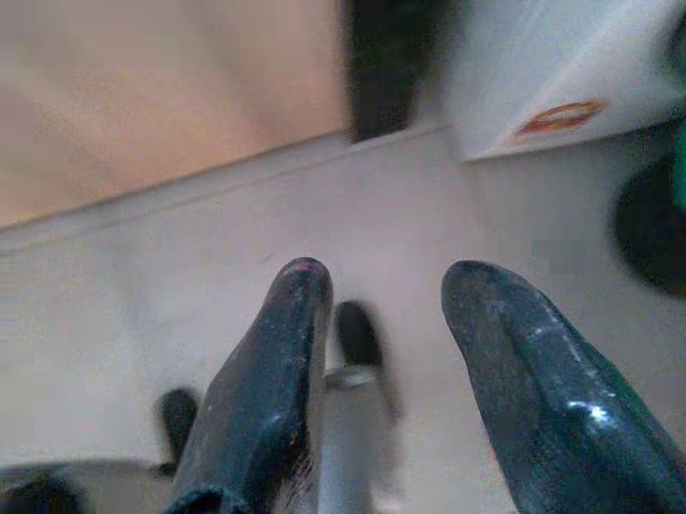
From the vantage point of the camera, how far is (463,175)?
2.124 feet

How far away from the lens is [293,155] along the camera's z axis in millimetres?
667

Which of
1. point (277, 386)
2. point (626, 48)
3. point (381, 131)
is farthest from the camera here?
point (381, 131)

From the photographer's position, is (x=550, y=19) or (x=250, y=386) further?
(x=550, y=19)

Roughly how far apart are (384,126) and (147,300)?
46.1 centimetres

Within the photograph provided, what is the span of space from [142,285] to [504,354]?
699 millimetres

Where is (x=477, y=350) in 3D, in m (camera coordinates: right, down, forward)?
(0.027, 0.020, 0.084)

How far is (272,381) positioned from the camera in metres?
0.060

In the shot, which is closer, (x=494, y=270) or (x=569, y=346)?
(x=569, y=346)

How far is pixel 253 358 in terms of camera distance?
0.210ft

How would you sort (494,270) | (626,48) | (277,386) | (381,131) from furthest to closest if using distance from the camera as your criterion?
1. (381,131)
2. (626,48)
3. (494,270)
4. (277,386)

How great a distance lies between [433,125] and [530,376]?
0.637 m

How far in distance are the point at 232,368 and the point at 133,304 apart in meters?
0.691

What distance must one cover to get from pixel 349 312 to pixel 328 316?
1.779 ft

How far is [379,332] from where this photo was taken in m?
0.637

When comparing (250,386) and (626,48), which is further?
(626,48)

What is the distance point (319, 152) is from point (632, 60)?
0.412m

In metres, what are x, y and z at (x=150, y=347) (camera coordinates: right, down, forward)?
(-0.306, 0.156, 0.667)

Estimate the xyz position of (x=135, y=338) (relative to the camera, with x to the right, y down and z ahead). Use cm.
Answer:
(-33.1, 14.3, 66.9)

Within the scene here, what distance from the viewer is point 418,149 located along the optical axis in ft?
2.153

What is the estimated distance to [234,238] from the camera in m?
0.666

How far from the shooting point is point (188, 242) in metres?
0.671

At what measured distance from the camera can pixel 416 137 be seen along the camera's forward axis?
658mm
